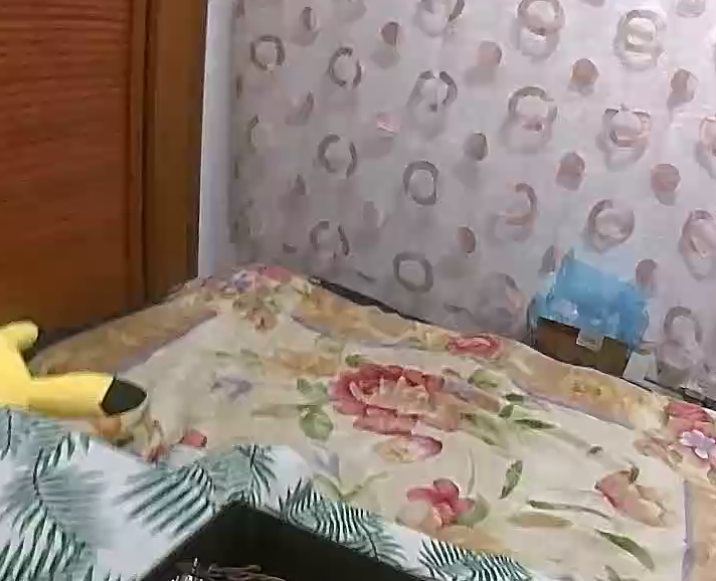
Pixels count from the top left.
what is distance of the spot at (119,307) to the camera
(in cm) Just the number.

138.9

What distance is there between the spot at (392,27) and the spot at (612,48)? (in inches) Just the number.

28.4

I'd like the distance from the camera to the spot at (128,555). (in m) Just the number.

0.324

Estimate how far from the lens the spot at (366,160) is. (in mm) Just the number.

2167

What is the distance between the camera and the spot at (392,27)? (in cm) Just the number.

200.3

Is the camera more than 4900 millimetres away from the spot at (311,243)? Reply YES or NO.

NO.

